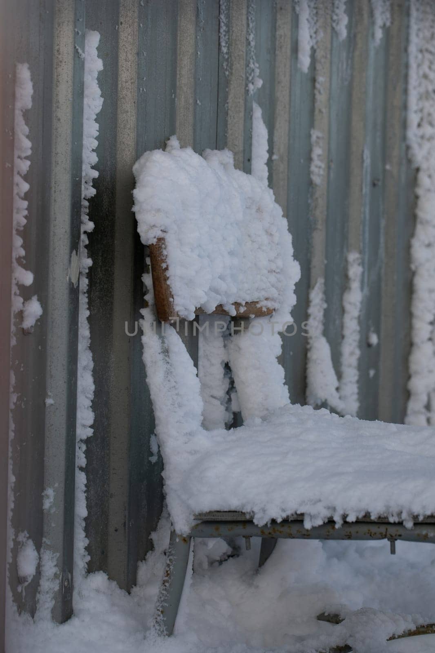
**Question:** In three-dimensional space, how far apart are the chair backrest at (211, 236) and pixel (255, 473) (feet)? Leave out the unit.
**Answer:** 1.5

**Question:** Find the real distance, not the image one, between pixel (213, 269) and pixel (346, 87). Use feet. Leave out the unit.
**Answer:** 2.8

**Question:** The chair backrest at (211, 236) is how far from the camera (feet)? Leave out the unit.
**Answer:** 5.6

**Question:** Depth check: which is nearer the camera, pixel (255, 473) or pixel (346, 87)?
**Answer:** pixel (255, 473)

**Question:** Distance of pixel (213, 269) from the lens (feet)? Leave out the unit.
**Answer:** 5.5

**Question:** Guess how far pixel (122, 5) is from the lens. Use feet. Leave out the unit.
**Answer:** 5.8

